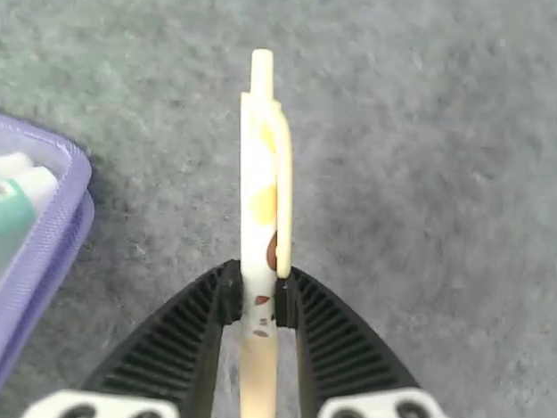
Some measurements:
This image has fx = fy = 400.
Q: distance between the cream pen at x=260, y=176 and the surface at x=278, y=86? A rough figure will do.
Estimated: 82 millimeters.
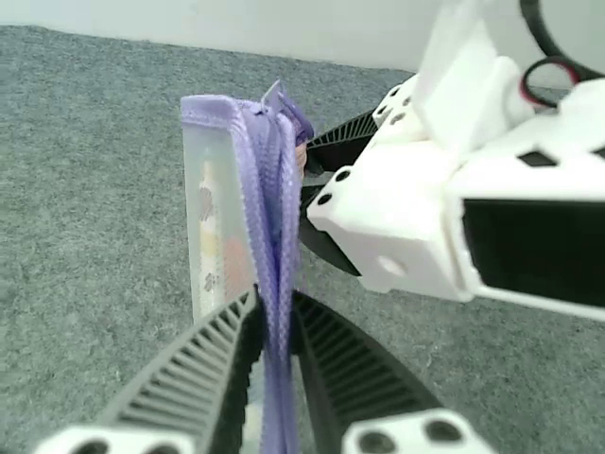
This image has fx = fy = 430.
Q: distance between the surface at x=42, y=181 and the surface at x=573, y=290? A rough figure will do.
Estimated: 382 millimeters.
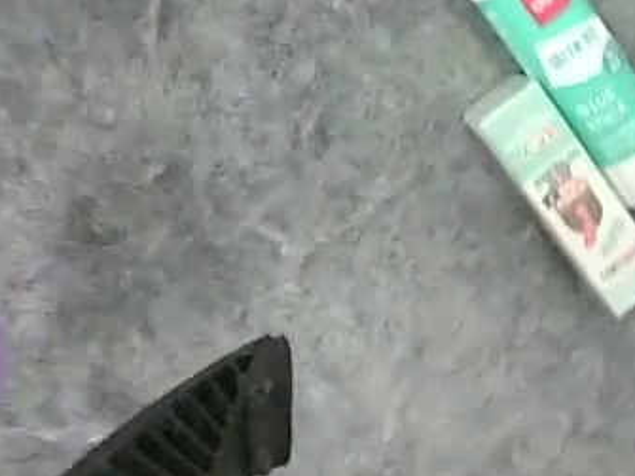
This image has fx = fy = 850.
Q: distance between the small green eraser at x=567, y=194 and the surface at x=611, y=310? A rough figure will do.
Estimated: 31 millimeters.
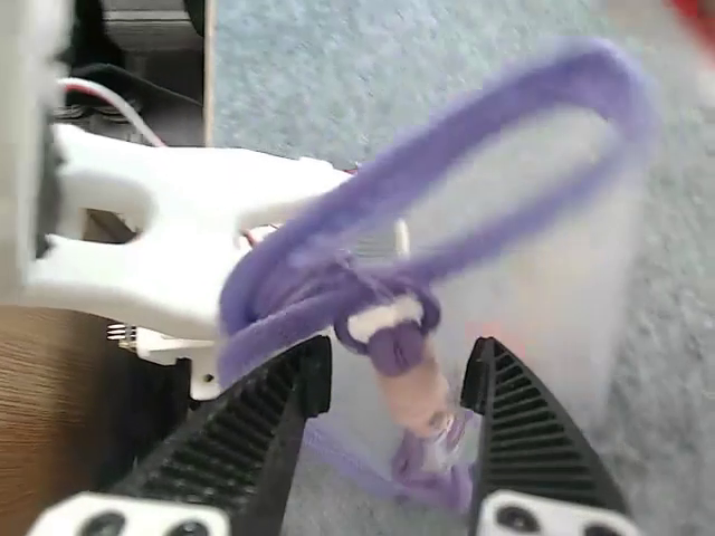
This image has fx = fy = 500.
Q: distance between the pouch at x=558, y=279 and the surface at x=559, y=18? A rough figure will do.
Estimated: 202 millimeters.
